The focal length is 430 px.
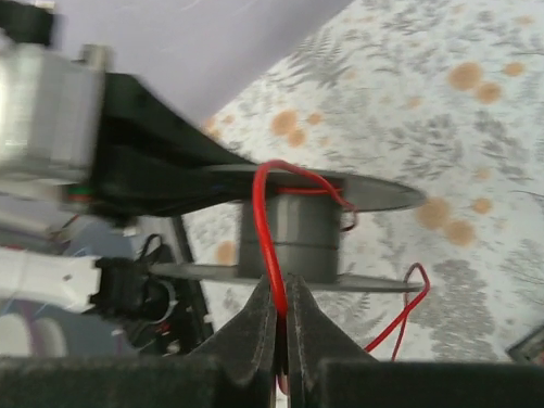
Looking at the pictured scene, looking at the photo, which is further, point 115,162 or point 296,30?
point 296,30

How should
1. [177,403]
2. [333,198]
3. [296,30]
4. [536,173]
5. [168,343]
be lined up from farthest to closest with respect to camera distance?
1. [296,30]
2. [168,343]
3. [536,173]
4. [333,198]
5. [177,403]

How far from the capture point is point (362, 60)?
630 millimetres

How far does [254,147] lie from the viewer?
2.255 ft

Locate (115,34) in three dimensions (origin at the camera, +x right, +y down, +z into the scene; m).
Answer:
(-0.233, -0.253, 0.656)

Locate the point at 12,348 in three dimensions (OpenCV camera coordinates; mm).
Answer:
(-458, 256, 750)

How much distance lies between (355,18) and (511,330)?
0.497 meters

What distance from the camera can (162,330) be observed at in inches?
25.76

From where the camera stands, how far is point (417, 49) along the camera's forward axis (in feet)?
1.917

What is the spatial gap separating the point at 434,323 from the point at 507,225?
131mm

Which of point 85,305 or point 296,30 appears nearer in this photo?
point 85,305

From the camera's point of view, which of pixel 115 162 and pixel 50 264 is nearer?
pixel 115 162

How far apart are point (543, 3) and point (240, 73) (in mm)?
465

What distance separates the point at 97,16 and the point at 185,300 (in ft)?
1.414

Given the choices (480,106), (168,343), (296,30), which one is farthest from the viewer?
(296,30)

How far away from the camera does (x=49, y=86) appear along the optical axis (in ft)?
0.477

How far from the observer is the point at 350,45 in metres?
0.653

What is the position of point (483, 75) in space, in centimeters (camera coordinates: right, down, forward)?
(25.9, -15.7, 51.7)

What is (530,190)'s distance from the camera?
0.443 m

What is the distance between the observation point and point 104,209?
0.232m

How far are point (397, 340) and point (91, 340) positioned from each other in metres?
0.542

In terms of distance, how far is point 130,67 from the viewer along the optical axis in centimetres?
70.5

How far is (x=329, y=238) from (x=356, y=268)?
9.47 inches
